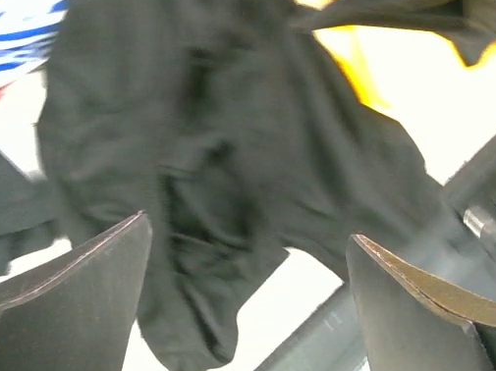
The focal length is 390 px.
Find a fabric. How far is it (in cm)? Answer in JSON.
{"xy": [195, 112], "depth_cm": 24.2}
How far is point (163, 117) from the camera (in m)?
0.24
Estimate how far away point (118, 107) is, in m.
0.25
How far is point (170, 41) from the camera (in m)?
0.27
